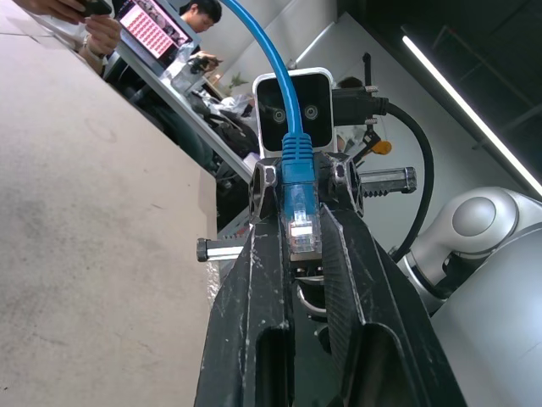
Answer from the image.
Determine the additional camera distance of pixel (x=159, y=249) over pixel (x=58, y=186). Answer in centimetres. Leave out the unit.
5.7
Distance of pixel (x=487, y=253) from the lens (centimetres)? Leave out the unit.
29.8
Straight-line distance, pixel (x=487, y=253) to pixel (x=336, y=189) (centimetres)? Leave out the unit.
25.6
